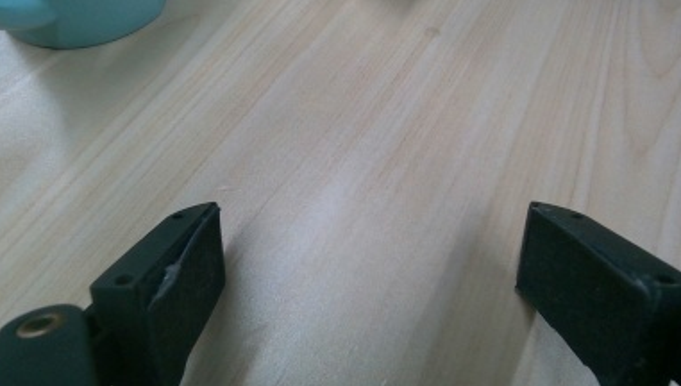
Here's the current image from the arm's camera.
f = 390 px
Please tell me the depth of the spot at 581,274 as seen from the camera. 2.8 inches.
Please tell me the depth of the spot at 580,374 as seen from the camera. 3.7 inches.
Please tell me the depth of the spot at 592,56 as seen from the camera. 5.9 inches.
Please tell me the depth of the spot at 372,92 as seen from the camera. 5.4 inches.
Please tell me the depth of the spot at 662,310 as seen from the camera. 2.3 inches.
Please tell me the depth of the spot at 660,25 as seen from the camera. 6.3 inches.
